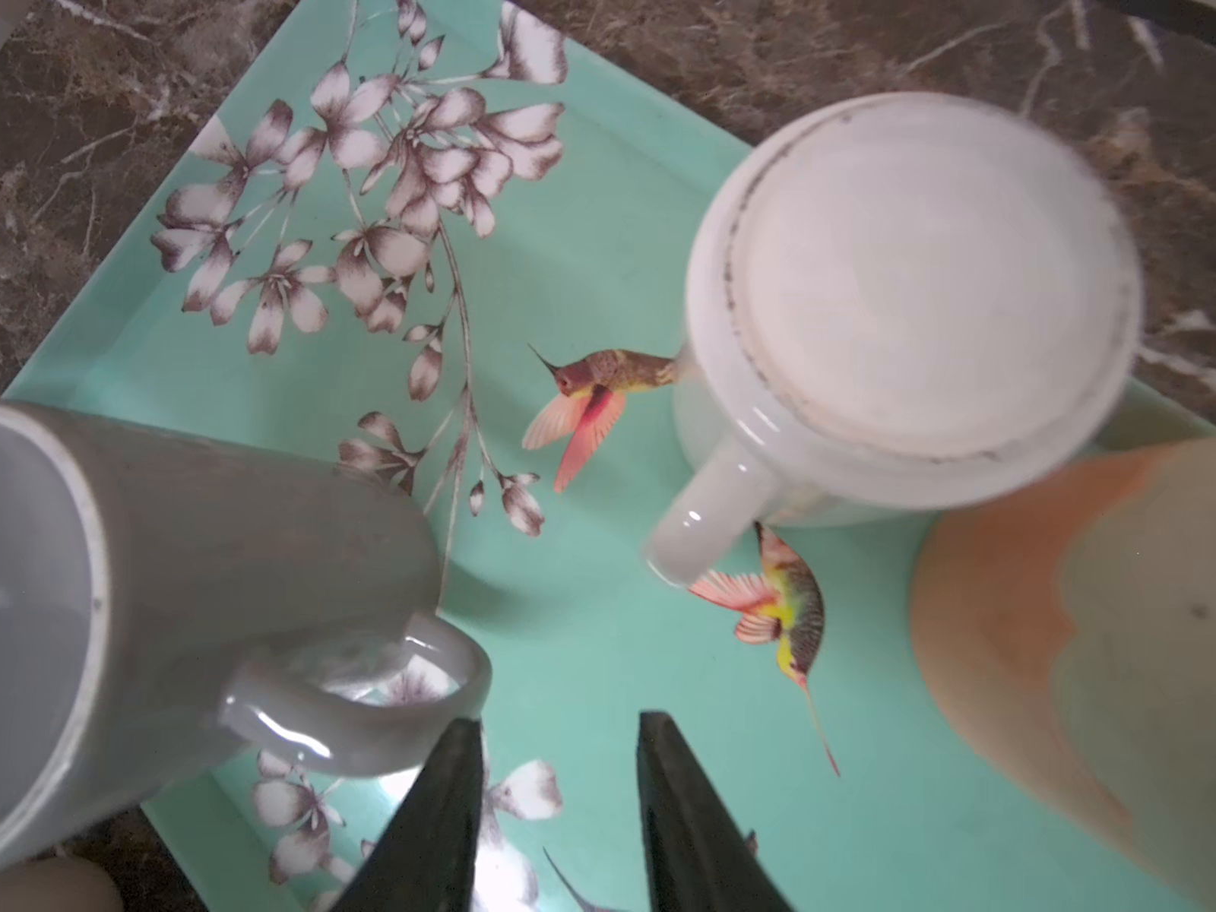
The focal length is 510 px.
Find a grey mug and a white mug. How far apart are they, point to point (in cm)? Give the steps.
Grey mug: at (117, 600), depth ≈ 8.2 cm
White mug: at (918, 286), depth ≈ 9.6 cm
Difference in the image plane ≈ 14.8 cm
Depth difference = 9.6 - 8.2 = 1.4 cm
Total distance = sqrt(difference in the image plane^2 + depth difference^2) = sqrt(14.8^2 + 1.4^2) = 14.9 cm
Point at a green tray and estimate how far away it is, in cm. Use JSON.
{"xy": [907, 834], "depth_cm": 15.1}
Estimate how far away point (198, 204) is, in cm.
23.4
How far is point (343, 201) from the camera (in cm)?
22.3
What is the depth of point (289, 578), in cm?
11.7
